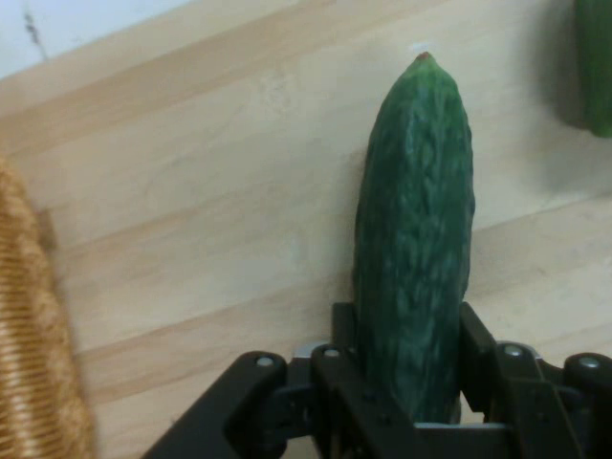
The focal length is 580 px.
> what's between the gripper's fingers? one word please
cucumber
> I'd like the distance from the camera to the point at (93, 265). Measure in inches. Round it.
10
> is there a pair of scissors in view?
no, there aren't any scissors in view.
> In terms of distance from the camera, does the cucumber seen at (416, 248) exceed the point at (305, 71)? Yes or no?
No
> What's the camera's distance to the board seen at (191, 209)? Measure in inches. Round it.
10
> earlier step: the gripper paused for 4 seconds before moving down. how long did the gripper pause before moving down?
it paused for 4 seconds.
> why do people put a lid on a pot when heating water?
a lid keeps the heat in so the water boils faster.
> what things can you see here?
cucumber, wooden surface, woven basket edge, black gripper, another green item
